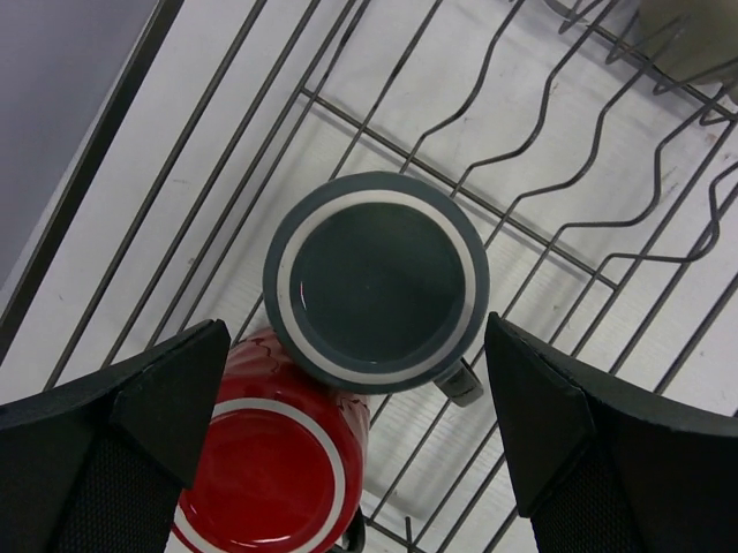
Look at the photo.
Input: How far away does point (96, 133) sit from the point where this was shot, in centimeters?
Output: 26.3 cm
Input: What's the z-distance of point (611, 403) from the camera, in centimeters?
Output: 7.9 cm
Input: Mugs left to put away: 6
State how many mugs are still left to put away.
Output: There are 6 mugs left to put away.
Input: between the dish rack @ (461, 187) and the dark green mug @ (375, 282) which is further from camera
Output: The dish rack
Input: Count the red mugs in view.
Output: One red mug
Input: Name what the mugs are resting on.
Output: A wire dish rack
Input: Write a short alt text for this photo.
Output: A dark green mug and a red mug sit upside down on a wire rack between black gripper fingers.
